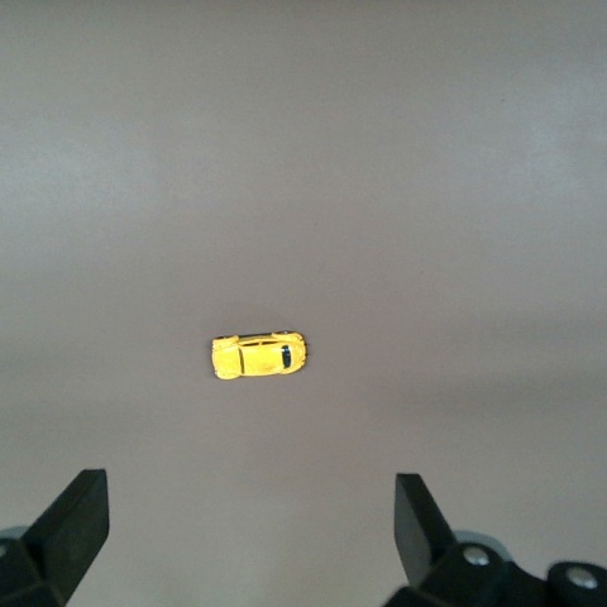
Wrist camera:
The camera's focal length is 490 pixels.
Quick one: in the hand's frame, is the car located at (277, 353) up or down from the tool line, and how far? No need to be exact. down by 0.04 m
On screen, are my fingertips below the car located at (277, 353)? yes
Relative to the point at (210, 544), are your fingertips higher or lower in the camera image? higher
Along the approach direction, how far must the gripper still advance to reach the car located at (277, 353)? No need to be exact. 0.37 m
